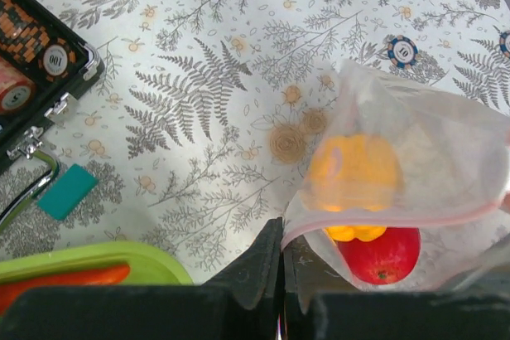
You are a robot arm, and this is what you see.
Would the centre of the photo get closer to the red apple seen at (382,259) if the red apple seen at (382,259) were nudged slightly leftward?
Answer:
yes
Which way, right or left, should the red apple seen at (382,259) be pushed, as seen from the camera, to bring it to the middle of the picture?
Answer:
left
If someone looks at a mirrored copy of this photo, which side, right or left, should they search for the lime-green tray seen at (72,261)?
Answer:
right
